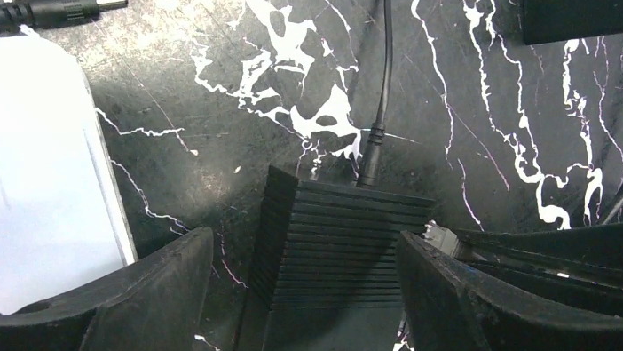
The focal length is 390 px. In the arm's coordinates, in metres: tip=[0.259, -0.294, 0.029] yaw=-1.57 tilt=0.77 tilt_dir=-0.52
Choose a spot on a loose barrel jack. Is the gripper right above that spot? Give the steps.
Loose barrel jack: pixel (72, 7)
Spot straight below the gripper: (302, 238)
Gap right in the picture ≈ -0.070 m
Gap up in the picture ≈ 0.080 m
Picture right, in the arm's axes = (cos(yaw), sin(yaw)) = (cos(-1.57), sin(-1.57)) = (0.001, -1.000)
Picture up, in the arm's axes = (-sin(yaw), cos(yaw)) = (1.000, 0.001)
Move = gap right × picture right + gap up × picture up = -0.070 × (0.001, -1.000) + 0.080 × (1.000, 0.001) = (0.080, 0.070) m
New position = tip + move = (0.259, -0.294) + (0.080, 0.070) = (0.339, -0.224) m
Length of the move = √(0.080² + 0.070²) = 0.106 m
Lined up (within 0.02 m)? 0.106 ≥ 0.02, so no
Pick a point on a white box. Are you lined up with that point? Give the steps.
White box: pixel (19, 171)
Spot straight below the gripper: (302, 238)
Gap right in the picture ≈ -0.086 m
Gap up in the picture ≈ 0.033 m
Picture right, in the arm's axes = (cos(yaw), sin(yaw)) = (cos(-1.57), sin(-1.57)) = (0.001, -1.000)
Picture up, in the arm's axes = (-sin(yaw), cos(yaw)) = (1.000, 0.001)
Move = gap right × picture right + gap up × picture up = -0.086 × (0.001, -1.000) + 0.033 × (1.000, 0.001) = (0.033, 0.086) m
New position = tip + move = (0.259, -0.294) + (0.033, 0.086) = (0.292, -0.208) m
Length of the move = √(0.033² + 0.086²) = 0.092 m
Lined up (within 0.02 m)? 0.092 ≥ 0.02, so no
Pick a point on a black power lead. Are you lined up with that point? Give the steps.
Black power lead: pixel (371, 154)
Spot straight below the gripper: (302, 238)
Gap right in the picture ≈ 0.036 m
Gap up in the picture ≈ 0.031 m
Picture right, in the arm's axes = (cos(yaw), sin(yaw)) = (cos(-1.57), sin(-1.57)) = (0.001, -1.000)
Picture up, in the arm's axes = (-sin(yaw), cos(yaw)) = (1.000, 0.001)
Move = gap right × picture right + gap up × picture up = 0.036 × (0.001, -1.000) + 0.031 × (1.000, 0.001) = (0.031, -0.036) m
New position = tip + move = (0.259, -0.294) + (0.031, -0.036) = (0.290, -0.330) m
Length of the move = √(0.031² + (-0.036)²) = 0.048 m
Lined up (within 0.02 m)? 0.048 ≥ 0.02, so no
